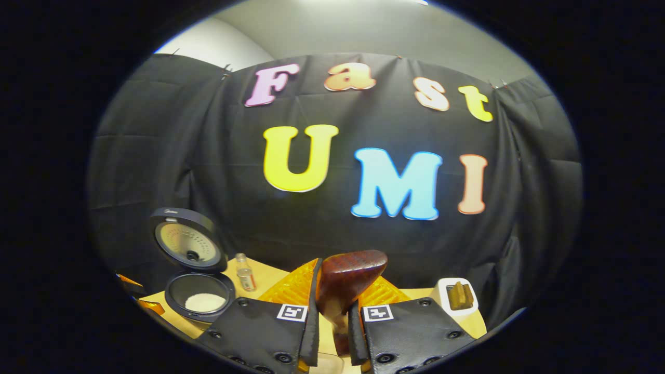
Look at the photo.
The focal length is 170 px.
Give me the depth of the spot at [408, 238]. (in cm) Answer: Close to 62.6 cm.
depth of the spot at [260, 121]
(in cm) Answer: Somewhere near 72.4 cm.
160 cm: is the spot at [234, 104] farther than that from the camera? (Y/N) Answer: N
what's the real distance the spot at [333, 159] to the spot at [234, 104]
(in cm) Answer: It comes to 71.0 cm.
